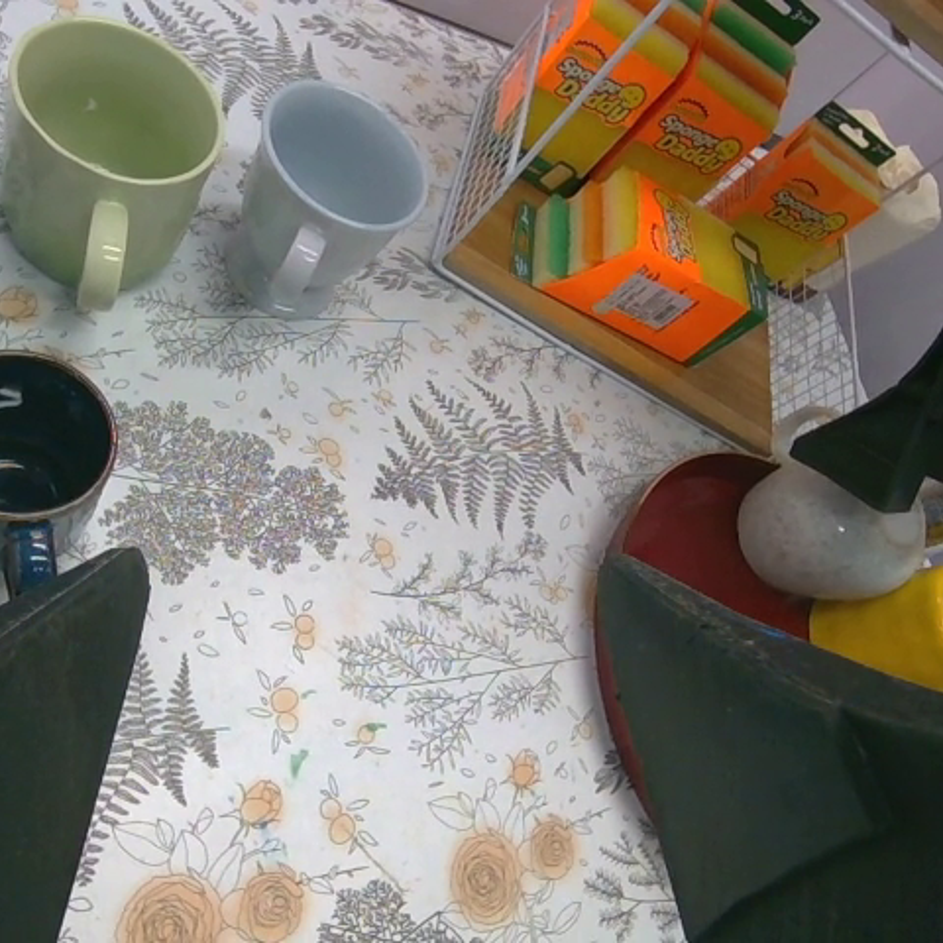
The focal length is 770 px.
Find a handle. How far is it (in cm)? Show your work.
Position in the image: (107, 234)
Opposite edges: (95, 309), (114, 203)
Size in pixels = sqrt((114 - 95)^2 + (309 - 203)^2) = 108 px
True size: about 4.3 cm
Depth = focal length * true size / size in pixels = 770 * 4.3 / 108 = 30.7 cm
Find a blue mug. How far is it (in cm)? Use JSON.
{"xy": [14, 433], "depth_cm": 30.5}
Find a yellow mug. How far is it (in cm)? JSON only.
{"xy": [936, 633], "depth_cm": 45.6}
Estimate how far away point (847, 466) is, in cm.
41.8
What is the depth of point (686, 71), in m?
0.48
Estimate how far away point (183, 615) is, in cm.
34.0
